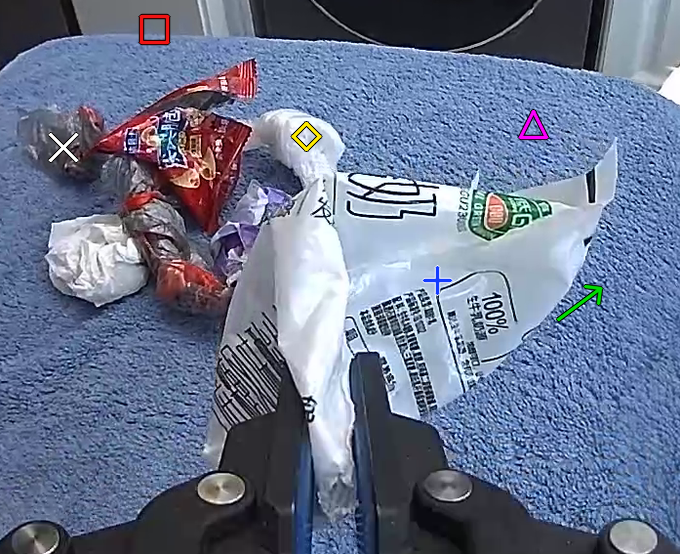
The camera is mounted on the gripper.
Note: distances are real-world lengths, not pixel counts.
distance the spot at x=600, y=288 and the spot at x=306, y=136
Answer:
about 17.8 centimeters
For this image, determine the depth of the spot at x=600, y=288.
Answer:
about 28.0 centimeters
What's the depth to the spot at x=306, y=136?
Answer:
about 32.9 centimeters
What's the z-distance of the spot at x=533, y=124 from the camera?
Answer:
about 36.9 centimeters
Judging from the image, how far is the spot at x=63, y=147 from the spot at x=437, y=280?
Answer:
about 32.8 centimeters
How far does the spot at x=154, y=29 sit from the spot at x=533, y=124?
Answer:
about 93.7 centimeters
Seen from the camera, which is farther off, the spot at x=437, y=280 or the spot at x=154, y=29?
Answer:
the spot at x=154, y=29
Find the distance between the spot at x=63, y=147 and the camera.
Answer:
about 37.2 centimeters
